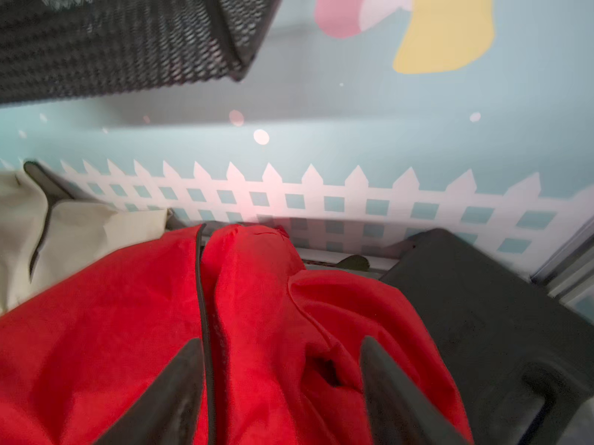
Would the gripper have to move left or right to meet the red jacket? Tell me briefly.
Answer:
Left, judging by the image.
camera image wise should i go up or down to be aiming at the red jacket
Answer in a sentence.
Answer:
Shift down.
